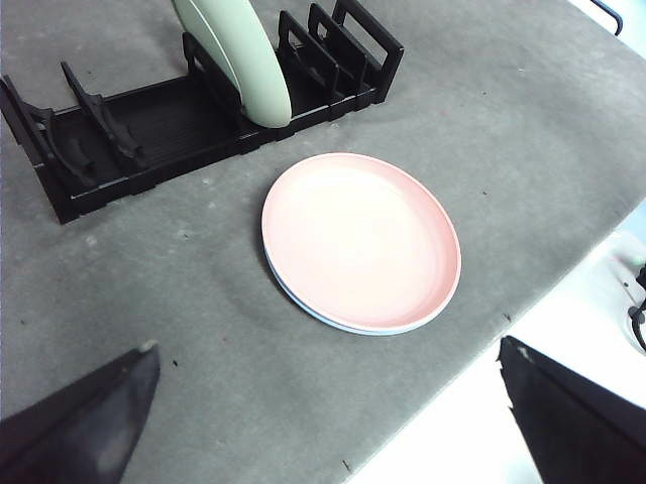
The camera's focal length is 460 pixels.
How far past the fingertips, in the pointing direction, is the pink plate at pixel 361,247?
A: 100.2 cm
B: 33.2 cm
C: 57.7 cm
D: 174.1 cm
B
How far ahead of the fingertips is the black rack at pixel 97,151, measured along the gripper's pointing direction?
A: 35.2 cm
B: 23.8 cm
A
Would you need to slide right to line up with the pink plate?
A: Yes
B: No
A
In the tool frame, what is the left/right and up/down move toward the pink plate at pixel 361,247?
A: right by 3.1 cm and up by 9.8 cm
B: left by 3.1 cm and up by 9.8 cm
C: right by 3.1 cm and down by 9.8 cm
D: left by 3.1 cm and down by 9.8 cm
C
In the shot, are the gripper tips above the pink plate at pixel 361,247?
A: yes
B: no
B
